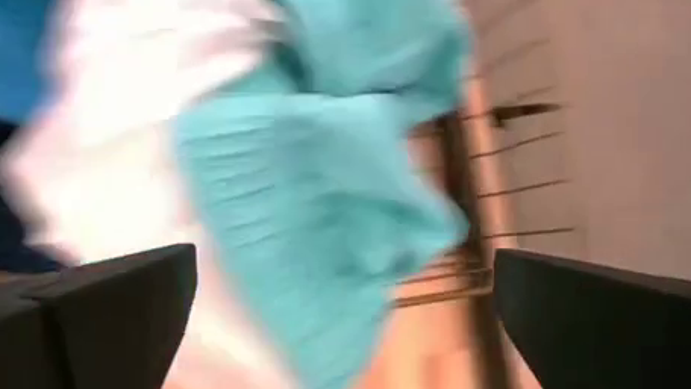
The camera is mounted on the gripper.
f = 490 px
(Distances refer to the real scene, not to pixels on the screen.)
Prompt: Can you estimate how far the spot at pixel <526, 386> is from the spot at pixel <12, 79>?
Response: Straight line: 409 mm.

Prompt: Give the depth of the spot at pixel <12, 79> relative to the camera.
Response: Looks like 261 mm.

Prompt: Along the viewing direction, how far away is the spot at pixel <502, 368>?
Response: That's 392 mm.

